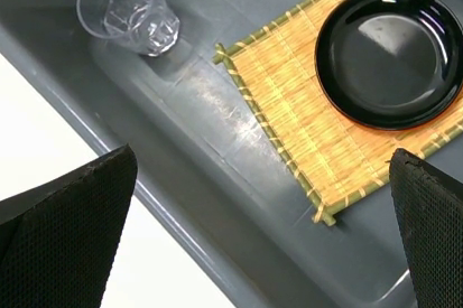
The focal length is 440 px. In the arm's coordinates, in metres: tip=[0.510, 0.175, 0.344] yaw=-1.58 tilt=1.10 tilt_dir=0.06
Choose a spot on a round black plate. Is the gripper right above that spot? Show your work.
Round black plate: pixel (392, 55)
Where the gripper would land: (319, 186)
Gap right in the picture ≈ 0.080 m
Gap up in the picture ≈ 0.132 m
Picture right, in the arm's axes = (cos(yaw), sin(yaw)) = (cos(-1.58), sin(-1.58)) = (-0.009, -1.000)
Picture up, in the arm's axes = (-sin(yaw), cos(yaw)) = (1.000, -0.009)
Move = gap right × picture right + gap up × picture up = 0.080 × (-0.009, -1.000) + 0.132 × (1.000, -0.009) = (0.131, -0.081) m
Target = tip + move = (0.510, 0.175) + (0.131, -0.081) = (0.641, 0.094) m
Distance to move = √(0.131² + (-0.081)²) = 0.154 m
Lined up (within 0.02 m)? 0.154 ≥ 0.02, so no
